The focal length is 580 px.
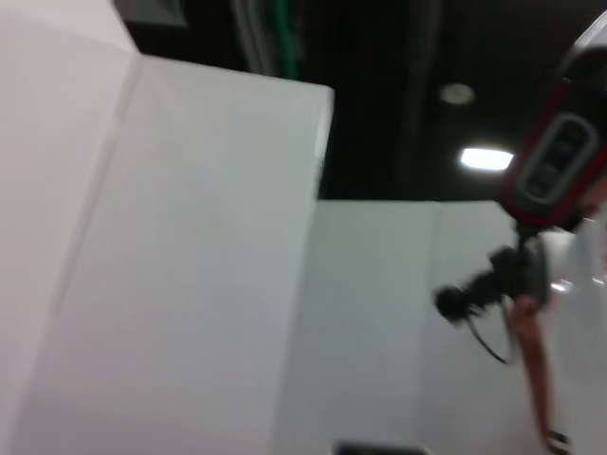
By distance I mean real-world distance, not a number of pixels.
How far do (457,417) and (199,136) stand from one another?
0.982m

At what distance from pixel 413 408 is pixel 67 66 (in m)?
1.170

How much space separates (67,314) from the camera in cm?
99.5

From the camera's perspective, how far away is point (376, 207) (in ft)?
6.076

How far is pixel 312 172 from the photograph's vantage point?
112.5 cm

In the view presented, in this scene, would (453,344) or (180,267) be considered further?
(453,344)

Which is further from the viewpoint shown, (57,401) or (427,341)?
(427,341)

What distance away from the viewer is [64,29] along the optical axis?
39.32 inches

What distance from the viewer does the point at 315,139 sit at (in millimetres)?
1155

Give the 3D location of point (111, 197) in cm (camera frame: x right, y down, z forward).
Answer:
(-35.1, -6.2, 109.6)

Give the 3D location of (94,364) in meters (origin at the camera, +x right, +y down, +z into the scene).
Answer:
(-0.335, 0.222, 0.962)

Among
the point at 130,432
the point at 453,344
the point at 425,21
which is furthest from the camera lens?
the point at 425,21

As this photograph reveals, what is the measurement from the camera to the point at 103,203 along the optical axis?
1090mm

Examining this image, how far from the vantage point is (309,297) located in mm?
1720

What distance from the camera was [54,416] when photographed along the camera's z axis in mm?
926

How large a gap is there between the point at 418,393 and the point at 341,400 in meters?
0.207

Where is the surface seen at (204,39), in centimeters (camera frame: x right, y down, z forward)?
(-61.9, -127.6, 387.8)

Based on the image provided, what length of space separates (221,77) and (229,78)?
0.64 inches

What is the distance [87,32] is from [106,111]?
5.90 inches

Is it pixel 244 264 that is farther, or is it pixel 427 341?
pixel 427 341

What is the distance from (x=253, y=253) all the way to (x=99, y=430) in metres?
0.384

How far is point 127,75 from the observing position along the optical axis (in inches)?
47.67

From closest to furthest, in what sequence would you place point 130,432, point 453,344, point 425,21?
point 130,432 < point 453,344 < point 425,21
